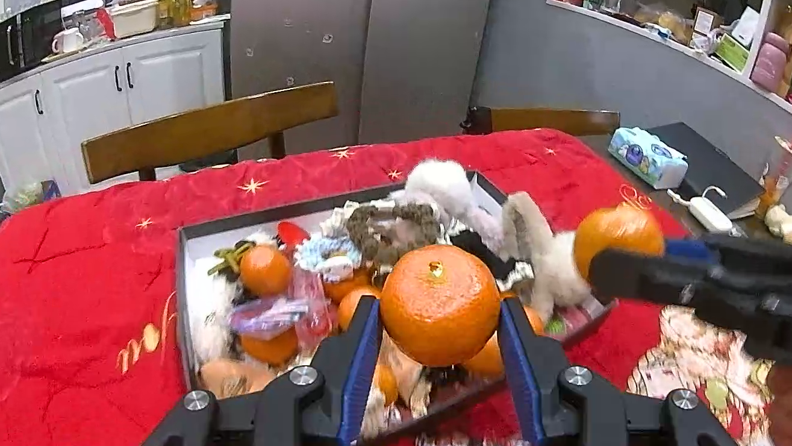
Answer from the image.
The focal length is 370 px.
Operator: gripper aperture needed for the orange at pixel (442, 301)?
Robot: 1.5 inches
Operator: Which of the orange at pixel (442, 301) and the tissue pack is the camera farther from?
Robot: The tissue pack
